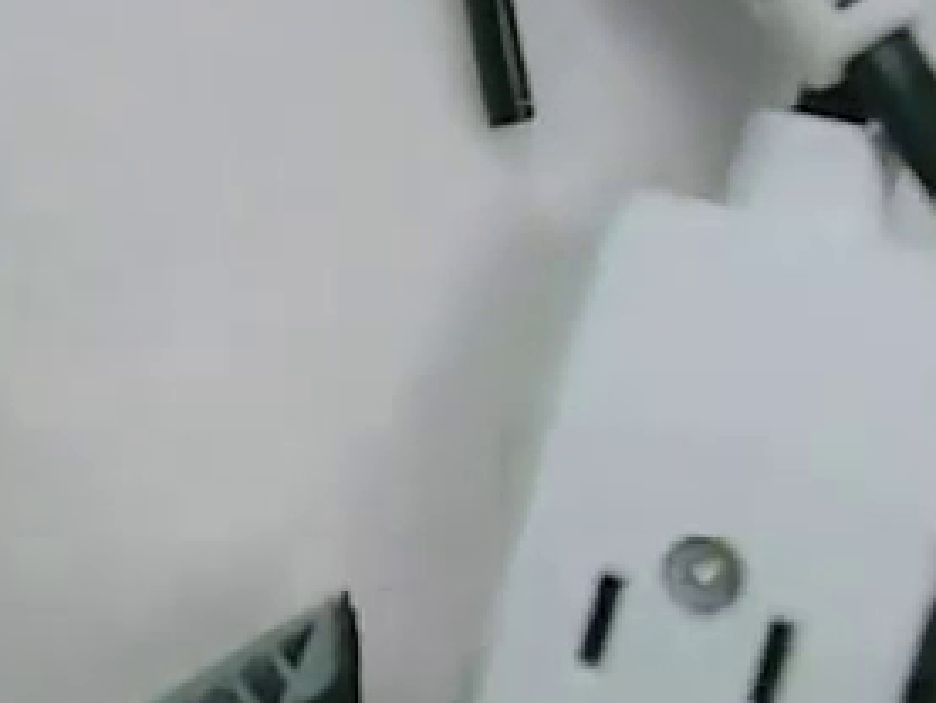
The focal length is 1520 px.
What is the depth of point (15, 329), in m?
0.133
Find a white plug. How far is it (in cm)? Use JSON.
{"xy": [721, 576], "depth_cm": 10.4}
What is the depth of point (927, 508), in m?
0.100
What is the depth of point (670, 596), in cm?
10.4
